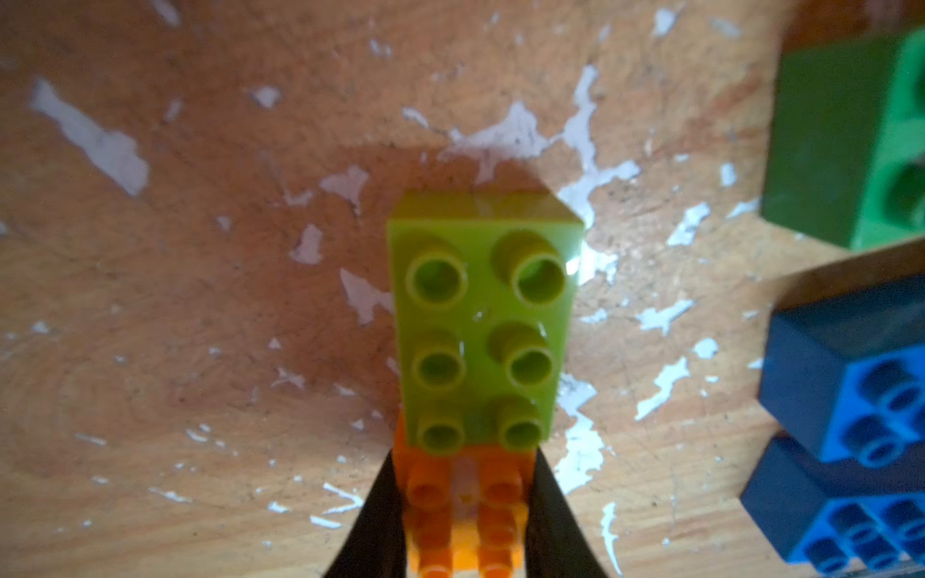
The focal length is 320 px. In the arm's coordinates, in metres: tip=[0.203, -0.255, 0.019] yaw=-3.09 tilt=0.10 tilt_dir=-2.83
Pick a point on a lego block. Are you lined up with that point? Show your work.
Lego block: at (846, 171)
Going straight down, the gripper lands at: (467, 463)
Gap right in the picture ≈ 0.063 m
Gap up in the picture ≈ 0.078 m
Picture right, in the arm's axes = (cos(yaw), sin(yaw)) = (cos(-3.09), sin(-3.09)) = (-0.999, -0.052)
Picture up, in the arm's axes = (-sin(yaw), cos(yaw)) = (0.052, -0.999)
Move = gap right × picture right + gap up × picture up = 0.063 × (-0.999, -0.052) + 0.078 × (0.052, -0.999) = (-0.059, -0.081) m
Goal = tip + move = (0.203, -0.255) + (-0.059, -0.081) = (0.144, -0.336) m
Length of the move = √((-0.059)² + (-0.081)²) = 0.100 m
Lined up (within 0.02 m)? 0.100 ≥ 0.02, so no
